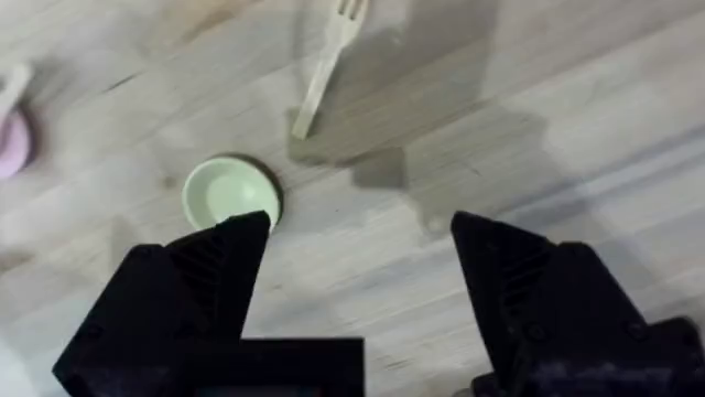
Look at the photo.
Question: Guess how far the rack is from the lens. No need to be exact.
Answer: Not visible

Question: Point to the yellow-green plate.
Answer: (229, 191)

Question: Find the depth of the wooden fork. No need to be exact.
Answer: About 29 centimetres

